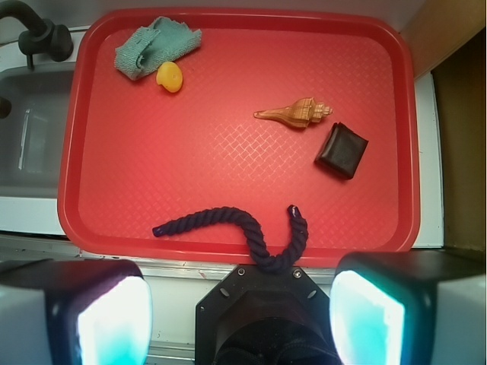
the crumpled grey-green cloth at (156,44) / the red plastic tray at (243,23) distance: 112 mm
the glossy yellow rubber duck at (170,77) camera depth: 284 mm
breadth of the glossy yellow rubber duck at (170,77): 31 mm
